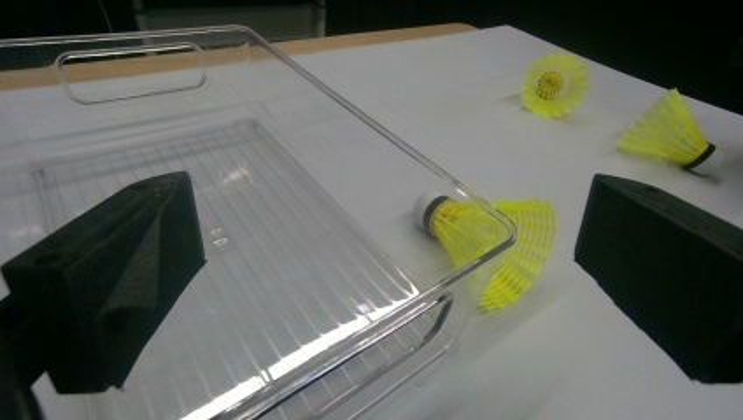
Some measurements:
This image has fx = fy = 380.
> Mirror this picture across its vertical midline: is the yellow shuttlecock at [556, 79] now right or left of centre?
Left
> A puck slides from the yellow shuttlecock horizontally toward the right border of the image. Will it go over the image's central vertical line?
No
